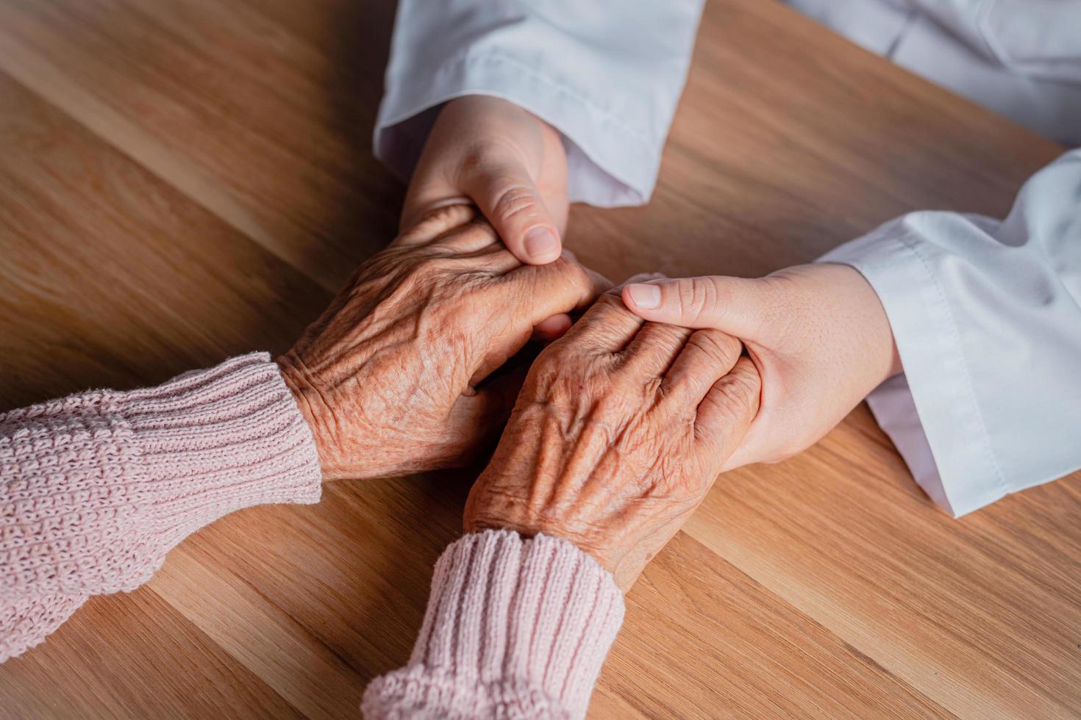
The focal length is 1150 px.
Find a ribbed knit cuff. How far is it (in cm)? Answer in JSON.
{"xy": [220, 444], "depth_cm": 41.8}
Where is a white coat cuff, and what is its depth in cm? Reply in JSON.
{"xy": [929, 375], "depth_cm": 49.1}
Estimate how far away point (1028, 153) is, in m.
0.633
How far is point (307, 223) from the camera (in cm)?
54.3
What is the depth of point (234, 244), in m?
0.527
